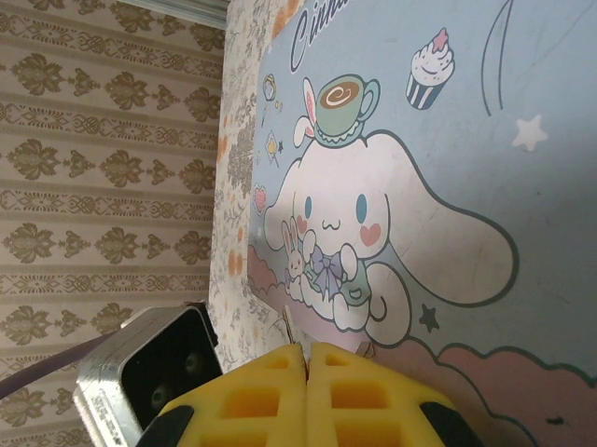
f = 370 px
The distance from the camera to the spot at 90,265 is 0.65 m.
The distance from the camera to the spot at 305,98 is 0.14 m.
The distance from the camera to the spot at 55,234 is 0.63 m.
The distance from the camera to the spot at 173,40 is 0.69 m.
